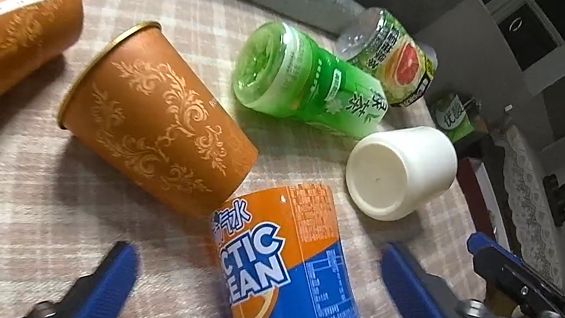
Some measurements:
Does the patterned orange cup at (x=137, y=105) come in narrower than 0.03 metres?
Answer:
No.
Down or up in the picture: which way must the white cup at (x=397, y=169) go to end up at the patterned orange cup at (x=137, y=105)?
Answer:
up
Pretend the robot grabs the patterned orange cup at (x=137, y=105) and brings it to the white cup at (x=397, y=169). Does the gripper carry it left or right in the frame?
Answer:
right
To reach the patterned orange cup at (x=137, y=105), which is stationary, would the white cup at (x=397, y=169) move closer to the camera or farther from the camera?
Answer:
closer
